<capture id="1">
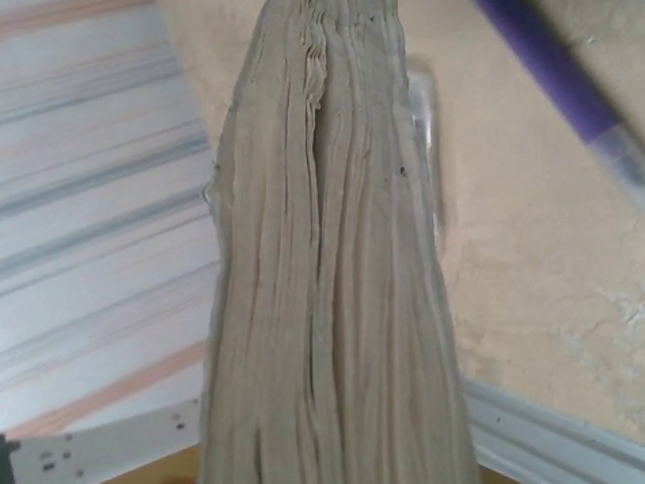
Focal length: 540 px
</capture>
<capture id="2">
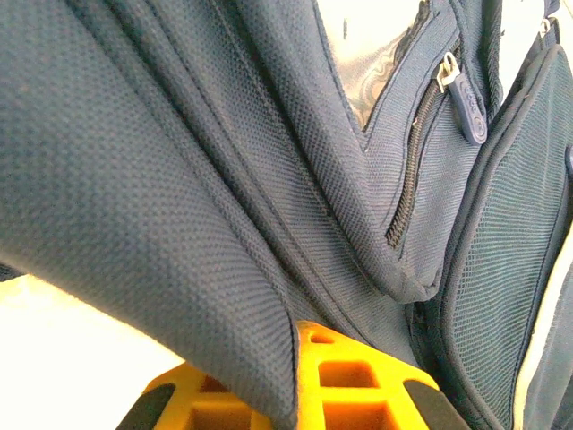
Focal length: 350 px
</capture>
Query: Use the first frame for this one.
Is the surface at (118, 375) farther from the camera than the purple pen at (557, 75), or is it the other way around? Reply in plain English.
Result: The farther one is the surface at (118, 375).
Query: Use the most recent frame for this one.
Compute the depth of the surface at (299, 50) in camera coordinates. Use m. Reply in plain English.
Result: That's 0.082m.
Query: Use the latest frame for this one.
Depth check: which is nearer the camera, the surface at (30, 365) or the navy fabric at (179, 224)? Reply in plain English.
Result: The navy fabric at (179, 224) is in front.
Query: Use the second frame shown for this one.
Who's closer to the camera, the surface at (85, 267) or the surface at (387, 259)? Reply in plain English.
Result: The surface at (85, 267) is the nearer one.
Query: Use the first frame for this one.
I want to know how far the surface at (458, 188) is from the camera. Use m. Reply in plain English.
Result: The surface at (458, 188) sits about 0.334m away.
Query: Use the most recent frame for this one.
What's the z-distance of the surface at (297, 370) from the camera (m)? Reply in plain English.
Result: The depth is 0.066m.
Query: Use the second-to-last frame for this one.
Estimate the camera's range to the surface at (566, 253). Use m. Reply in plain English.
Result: Looks like 0.280m.
